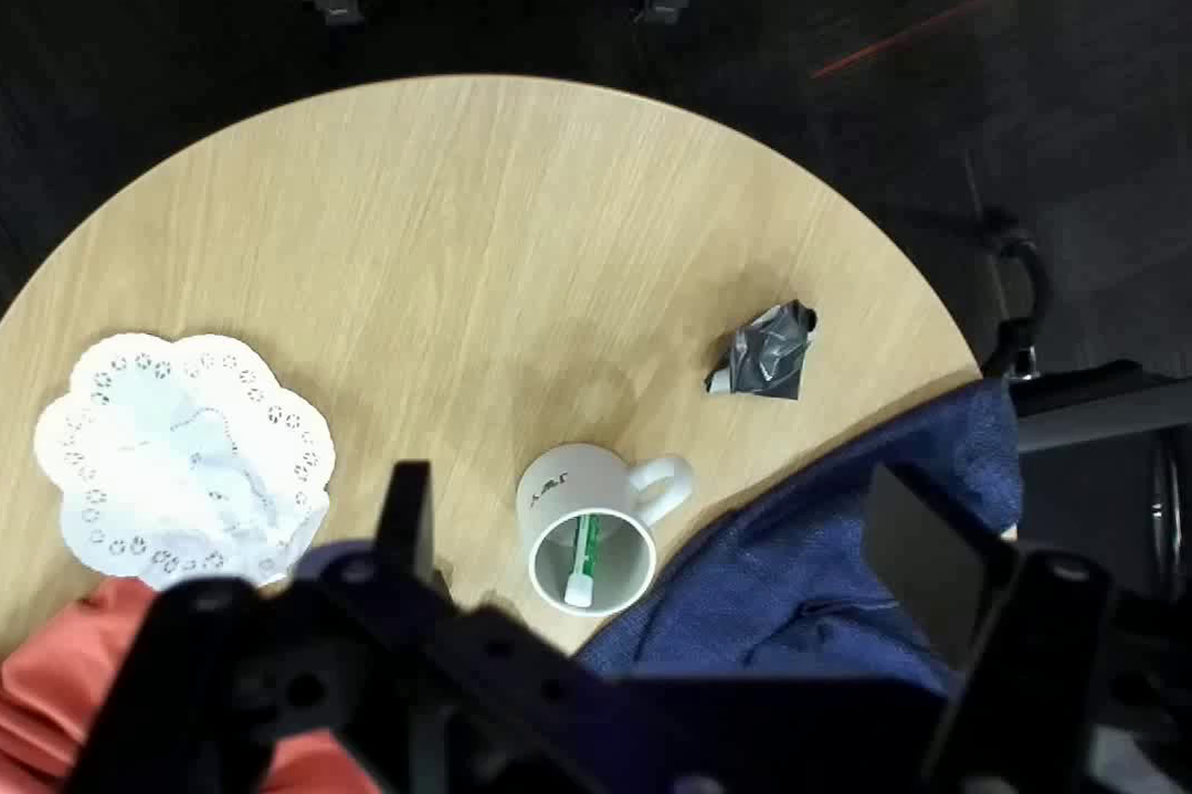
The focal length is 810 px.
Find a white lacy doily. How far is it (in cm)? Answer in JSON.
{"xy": [186, 455], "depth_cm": 62.0}
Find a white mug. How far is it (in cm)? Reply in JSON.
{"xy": [579, 480], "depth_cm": 57.8}
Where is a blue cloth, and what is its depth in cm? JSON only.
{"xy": [766, 604], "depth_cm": 67.0}
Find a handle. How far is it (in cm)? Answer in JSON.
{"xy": [657, 469], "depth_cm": 58.0}
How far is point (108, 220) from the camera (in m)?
0.573
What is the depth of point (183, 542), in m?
0.643
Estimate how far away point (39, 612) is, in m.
0.681
